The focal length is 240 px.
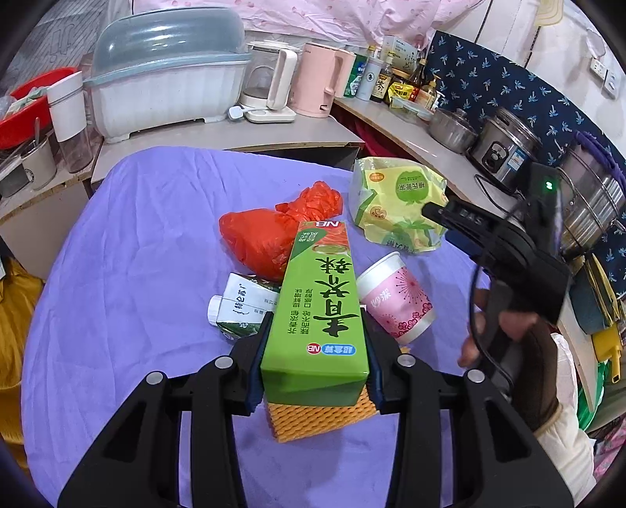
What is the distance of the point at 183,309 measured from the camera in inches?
7.73

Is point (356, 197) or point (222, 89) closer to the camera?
point (356, 197)

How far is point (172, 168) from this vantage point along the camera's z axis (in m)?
0.310

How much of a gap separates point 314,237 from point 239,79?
0.517 metres

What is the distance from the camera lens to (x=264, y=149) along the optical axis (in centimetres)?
48.7

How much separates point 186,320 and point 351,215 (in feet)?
0.849

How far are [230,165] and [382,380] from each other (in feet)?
1.196

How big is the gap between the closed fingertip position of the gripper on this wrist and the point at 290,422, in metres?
0.098

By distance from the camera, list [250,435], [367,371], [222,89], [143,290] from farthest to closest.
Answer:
1. [222,89]
2. [143,290]
3. [250,435]
4. [367,371]

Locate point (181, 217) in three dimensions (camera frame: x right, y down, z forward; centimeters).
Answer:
(-16.2, -4.4, 26.1)

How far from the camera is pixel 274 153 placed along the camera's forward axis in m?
0.523

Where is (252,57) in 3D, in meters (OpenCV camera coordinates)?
(-0.147, -0.465, 0.414)

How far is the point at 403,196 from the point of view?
30.3 cm

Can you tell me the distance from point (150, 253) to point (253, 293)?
5.50 inches

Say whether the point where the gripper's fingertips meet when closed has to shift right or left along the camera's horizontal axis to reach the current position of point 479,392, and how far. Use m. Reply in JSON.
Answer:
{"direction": "right", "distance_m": 0.052}

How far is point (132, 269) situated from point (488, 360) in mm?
331

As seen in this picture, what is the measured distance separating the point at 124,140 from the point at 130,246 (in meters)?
0.385

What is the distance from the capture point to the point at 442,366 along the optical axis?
232 millimetres

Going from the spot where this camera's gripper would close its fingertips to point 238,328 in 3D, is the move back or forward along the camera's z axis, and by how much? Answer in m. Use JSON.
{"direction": "forward", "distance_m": 0.033}

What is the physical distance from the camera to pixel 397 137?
23.09 inches

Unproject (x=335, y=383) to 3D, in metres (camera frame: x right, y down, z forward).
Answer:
(0.008, 0.047, 0.078)

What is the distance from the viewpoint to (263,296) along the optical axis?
7.22 inches

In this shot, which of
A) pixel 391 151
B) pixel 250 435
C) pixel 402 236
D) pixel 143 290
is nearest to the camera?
pixel 250 435

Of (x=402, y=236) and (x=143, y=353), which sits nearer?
(x=143, y=353)

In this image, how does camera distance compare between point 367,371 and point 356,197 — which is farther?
point 356,197

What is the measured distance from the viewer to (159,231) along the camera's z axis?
239 millimetres

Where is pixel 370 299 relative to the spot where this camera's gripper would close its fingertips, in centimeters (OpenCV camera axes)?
(5.5, 0.9, 9.4)
